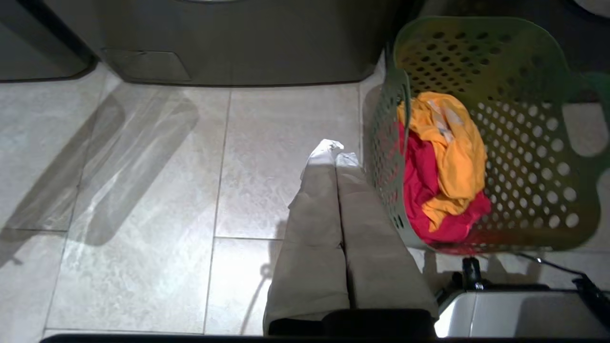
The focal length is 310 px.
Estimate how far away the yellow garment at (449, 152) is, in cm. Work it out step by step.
Actual size ≈ 27.0 cm
Endpoints: (440, 93), (459, 214)
Size in the image = √((459 - 440)² + (214 - 93)²) = 122 px
Distance from the camera = focal length × actual size / size in the image = 310 × 27.0 / 122 = 68.6 cm
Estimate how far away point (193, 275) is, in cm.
68.2
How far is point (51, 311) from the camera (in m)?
0.66
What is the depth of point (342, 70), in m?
0.75
